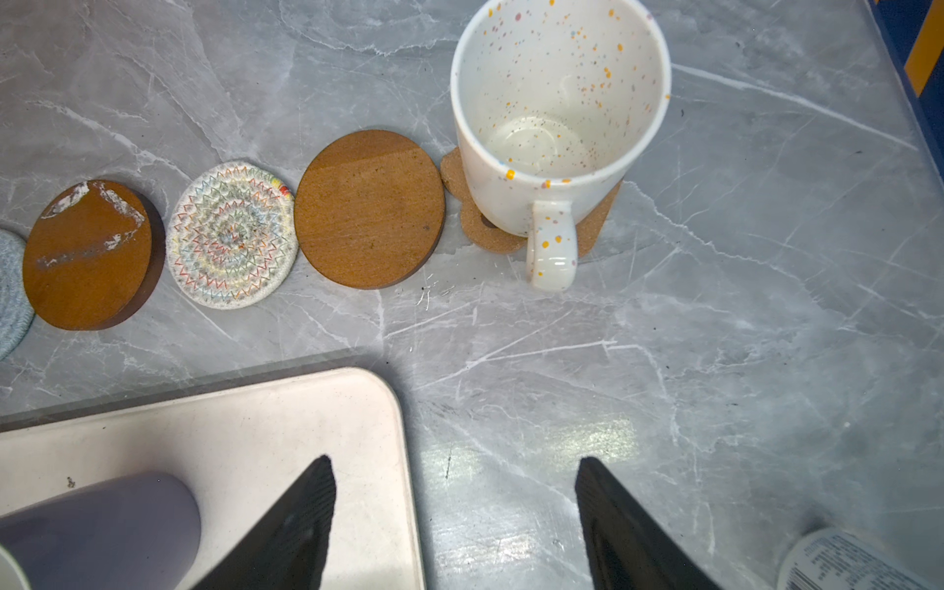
**Question:** distance from fingertips to the speckled mug at (x=559, y=102)? Roughly is fine.
**Answer:** about 8 inches

**Question:** remaining gripper advance to the paw coaster at (x=489, y=234)? Roughly is fine.
**Answer:** about 6 inches

**Question:** Horizontal and vertical move so the jaws point at the paw coaster at (x=489, y=234)? Roughly is fine.
**Answer:** 1 inch to the right, 1 inch up

